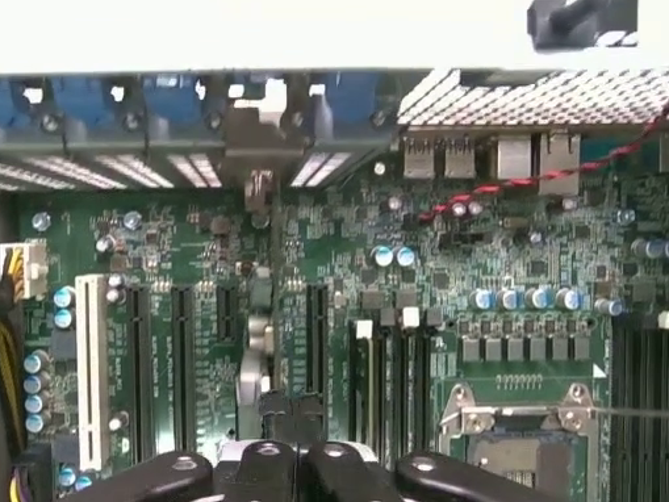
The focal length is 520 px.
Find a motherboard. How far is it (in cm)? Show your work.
Pixel: (450, 330)
Endpoints: (25, 311), (613, 330)
Size in the image = √((613 − 25)² + (330 − 311)²) = 588 px
Actual size ≈ 27.4 cm
Depth = focal length × actual size / size in the image = 520 × 27.4 / 588 = 24.2 cm
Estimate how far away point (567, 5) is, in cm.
8.5
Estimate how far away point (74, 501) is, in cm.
8.8
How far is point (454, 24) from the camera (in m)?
0.088
